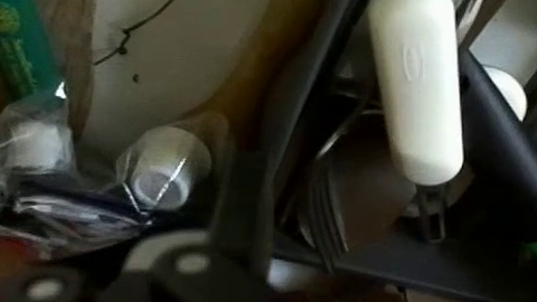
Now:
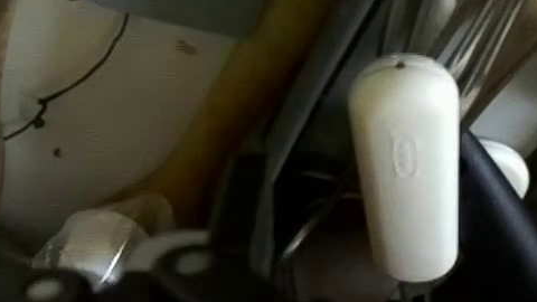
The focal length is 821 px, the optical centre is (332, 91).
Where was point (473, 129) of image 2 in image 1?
[473, 49]
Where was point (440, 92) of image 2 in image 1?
[438, 5]
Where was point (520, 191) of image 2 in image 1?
[519, 114]
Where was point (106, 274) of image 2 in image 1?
[173, 177]
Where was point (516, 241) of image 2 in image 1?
[512, 150]
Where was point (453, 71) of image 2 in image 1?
out of view
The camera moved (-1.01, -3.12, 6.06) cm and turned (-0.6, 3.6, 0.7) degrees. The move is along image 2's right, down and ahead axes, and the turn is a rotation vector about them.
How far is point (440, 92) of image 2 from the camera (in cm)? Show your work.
In image 1: (438, 5)
Lens distortion: small
Without the rotation = (438, 5) rotated by (0.6, -3.6, -0.7) degrees = (385, -4)
Shift in y = -4 − 92 = -96 px
Pixels from centre = -4 − 91 = -95 px
Depth = (focal length × move down − pixels from centre × move ahead) / shift = (821 × (-3.12) − (-95) × 6.06) / (-96) = (-2561.52 − (-575.7)) / (-96) = -1985.82 / (-96) = 20.7 cm
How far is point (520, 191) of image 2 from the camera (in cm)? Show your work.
In image 1: (519, 114)
Lens distortion: small
Without the rotation = (519, 114) rotated by (0.6, -3.6, -0.7) degrees = (466, 103)
Shift in y = 103 − 191 = -88 px
Pixels from centre = 103 − 91 = 12 px
Depth = (focal length × move down − pixels from centre × move ahead) / shift = (821 × (-3.12) − 12 × 6.06) / (-88) = (-2561.52 − 72.72) / (-88) = -2634.24 / (-88) = 29.9 cm
